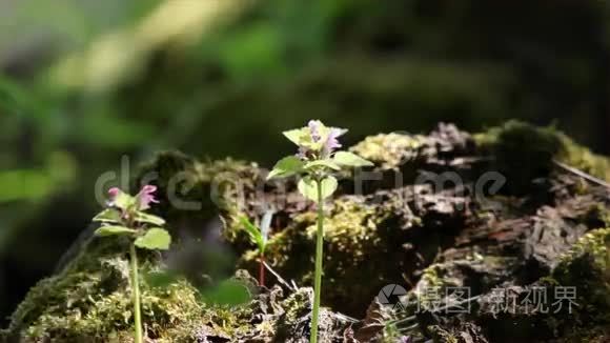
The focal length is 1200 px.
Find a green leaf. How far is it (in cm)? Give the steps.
Position in the image: (227, 294)
Edges: (202, 296), (248, 291)
Size in the image = √((248 - 202)² + (296 - 291)²) = 46 px
True size ≈ 1.6 cm
Distance from the camera = focal length × true size / size in the image = 1200 × 1.6 / 46 = 41.7 cm
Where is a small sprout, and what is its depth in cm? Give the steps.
Position in the image: (260, 239)
Edges: (262, 285), (265, 213)
Size in the image = √((265 - 262)² + (285 - 213)²) = 72 px
True size ≈ 2.8 cm
Distance from the camera = focal length × true size / size in the image = 1200 × 2.8 / 72 = 46.7 cm
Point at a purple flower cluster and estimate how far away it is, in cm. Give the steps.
Position in the image: (323, 136)
Edges: (299, 150), (345, 129)
Size in the image = √((345 - 299)² + (150 - 129)²) = 51 px
True size ≈ 1.7 cm
Distance from the camera = focal length × true size / size in the image = 1200 × 1.7 / 51 = 40.0 cm
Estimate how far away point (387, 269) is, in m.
0.483
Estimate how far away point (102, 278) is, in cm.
45.6
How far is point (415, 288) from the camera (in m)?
0.468
